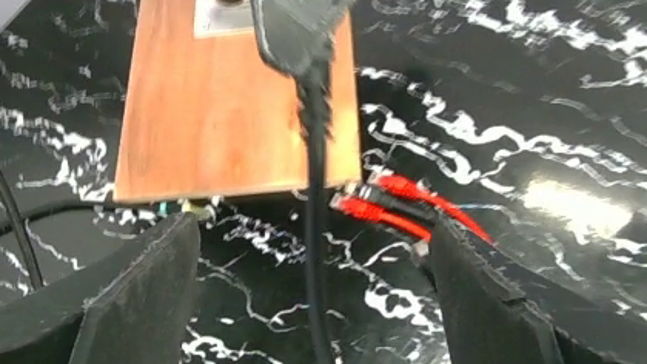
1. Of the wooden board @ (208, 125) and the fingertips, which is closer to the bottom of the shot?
the fingertips
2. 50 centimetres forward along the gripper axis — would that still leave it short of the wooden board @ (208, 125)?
no
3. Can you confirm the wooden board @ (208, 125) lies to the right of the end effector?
no
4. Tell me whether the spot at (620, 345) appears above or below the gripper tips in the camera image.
below
